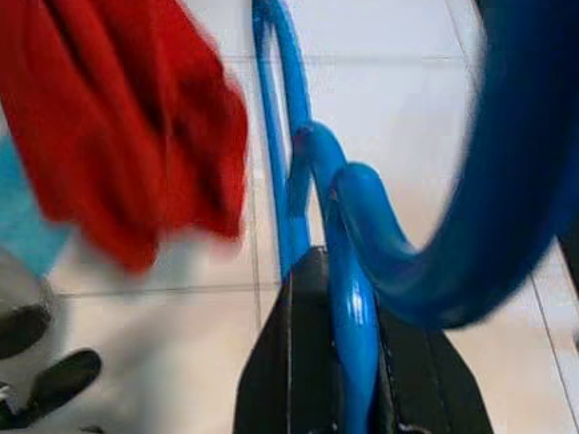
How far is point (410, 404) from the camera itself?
68 mm

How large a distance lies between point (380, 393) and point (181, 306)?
931 mm

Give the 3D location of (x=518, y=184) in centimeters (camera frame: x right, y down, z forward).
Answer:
(2.1, -0.3, 5.0)

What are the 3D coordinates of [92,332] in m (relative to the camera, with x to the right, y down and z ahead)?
(-0.338, 0.197, 0.936)

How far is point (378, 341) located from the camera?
7.1 centimetres

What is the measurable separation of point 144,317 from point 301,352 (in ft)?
3.050

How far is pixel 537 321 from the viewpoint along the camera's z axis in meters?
1.023

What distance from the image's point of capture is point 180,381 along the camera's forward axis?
91.8 cm

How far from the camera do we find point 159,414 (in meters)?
0.895

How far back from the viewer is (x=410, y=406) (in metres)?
0.068

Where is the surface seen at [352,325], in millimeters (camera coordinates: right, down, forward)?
(8, 14, 69)

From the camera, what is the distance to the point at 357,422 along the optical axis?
0.069 meters

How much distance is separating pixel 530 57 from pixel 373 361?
0.041 metres

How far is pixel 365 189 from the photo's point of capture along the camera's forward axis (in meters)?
0.065

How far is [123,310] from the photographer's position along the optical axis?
956 mm
